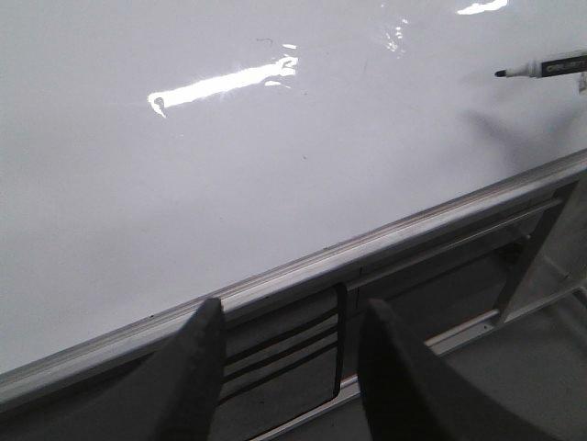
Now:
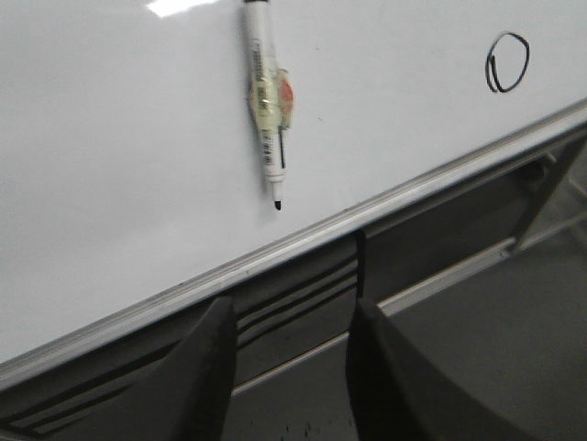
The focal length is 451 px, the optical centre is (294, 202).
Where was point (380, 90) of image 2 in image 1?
[360, 134]
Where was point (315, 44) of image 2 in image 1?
[301, 87]
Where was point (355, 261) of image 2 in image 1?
[335, 316]
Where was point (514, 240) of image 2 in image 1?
[497, 312]
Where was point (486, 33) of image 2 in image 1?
[459, 91]
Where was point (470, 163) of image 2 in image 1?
[448, 211]
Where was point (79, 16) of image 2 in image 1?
[82, 42]
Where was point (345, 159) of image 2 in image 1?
[326, 198]
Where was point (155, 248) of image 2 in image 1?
[130, 274]
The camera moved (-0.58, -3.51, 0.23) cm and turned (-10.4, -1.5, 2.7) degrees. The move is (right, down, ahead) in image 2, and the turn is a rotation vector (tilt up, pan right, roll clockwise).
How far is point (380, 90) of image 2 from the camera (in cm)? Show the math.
Same point in image 1: (360, 134)
Lens distortion: small
Corrected for the turn = (360, 134) rotated by (10.4, 1.5, -2.7) degrees = (370, 43)
Shift in y = 43 - 90 = -47 px
Pixels from centre = 43 - 202 = -159 px
Depth = (focal length * move down - pixels from centre * move ahead) / shift = (451 * (-3.51) - (-159) * 0.23) / (-47) = (-1583.01 - (-36.57)) / (-47) = -1546.44 / (-47) = 32.9 cm
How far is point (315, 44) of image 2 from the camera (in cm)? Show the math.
Same point in image 1: (301, 87)
Lens distortion: small
Corrected for the turn = (301, 87) rotated by (10.4, 1.5, -2.7) degrees = (306, -6)
Shift in y = -6 - 44 = -50 px
Pixels from centre = -6 - 202 = -208 px
Depth = (focal length * move down - pixels from centre * move ahead) / shift = (451 * (-3.51) - (-208) * 0.23) / (-50) = (-1583.01 - (-47.84)) / (-50) = -1535.17 / (-50) = 30.7 cm
